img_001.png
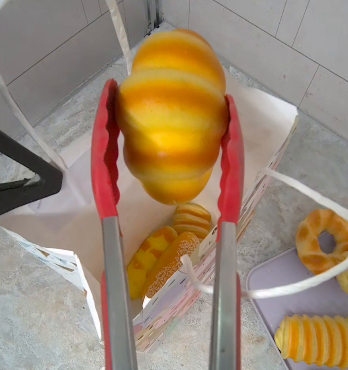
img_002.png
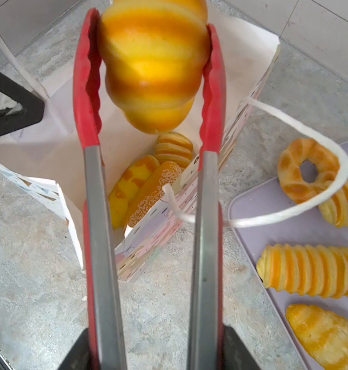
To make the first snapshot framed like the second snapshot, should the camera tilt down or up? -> down
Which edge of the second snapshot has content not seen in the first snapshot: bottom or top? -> bottom
